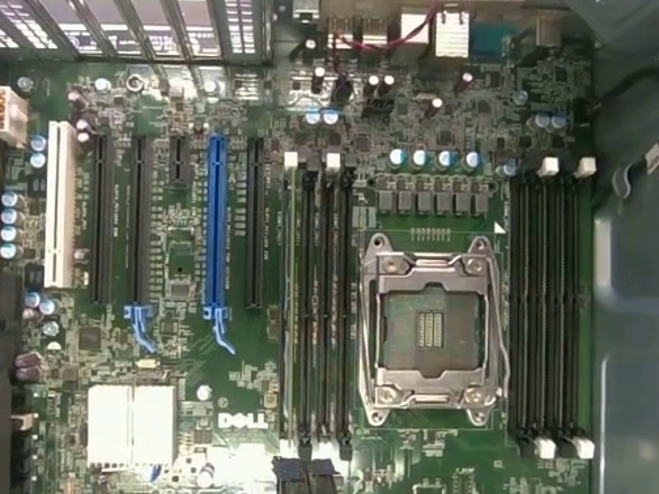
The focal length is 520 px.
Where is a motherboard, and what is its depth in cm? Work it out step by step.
Position in the image: (301, 262)
Opposite edges: (25, 312), (589, 301)
Size in the image = sqrt((589 - 25)^2 + (312 - 301)^2) = 564 px
Actual size ≈ 30.6 cm
Distance from the camera = focal length * actual size / size in the image = 520 * 30.6 / 564 = 28.2 cm
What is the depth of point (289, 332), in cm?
28.0
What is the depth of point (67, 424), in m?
0.277
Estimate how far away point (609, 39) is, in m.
0.237
